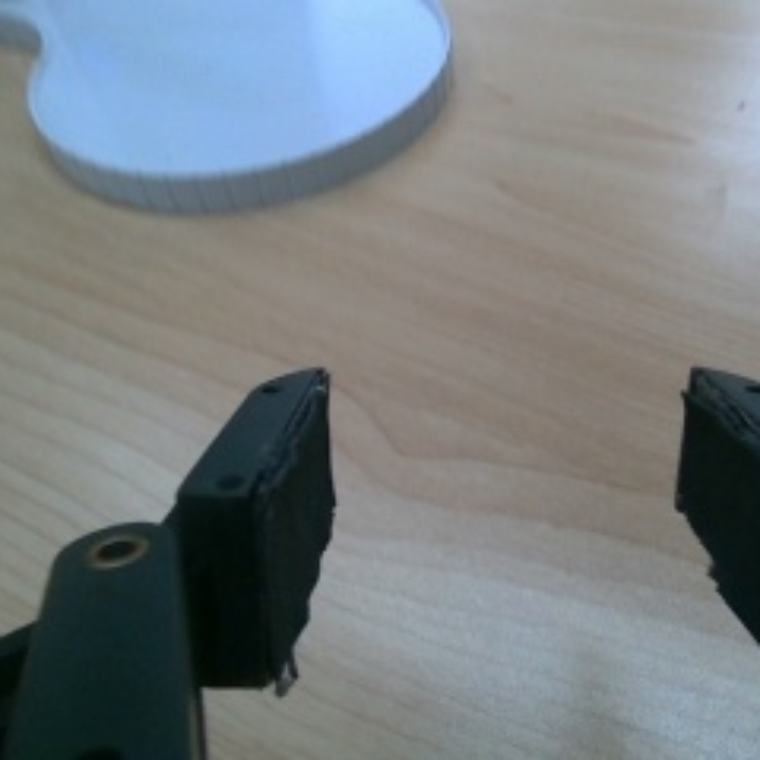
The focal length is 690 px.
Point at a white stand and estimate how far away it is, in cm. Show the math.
Location: (239, 96)
Opposite edges: (30, 106), (441, 106)
Size in the image = 441 − 30 = 411 px
True size ≈ 15.7 cm
Distance from the camera = focal length × true size ÷ size in the image = 690 × 15.7 ÷ 411 = 26.4 cm
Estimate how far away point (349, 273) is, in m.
0.22
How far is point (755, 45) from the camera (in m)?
0.29
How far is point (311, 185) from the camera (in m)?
0.24
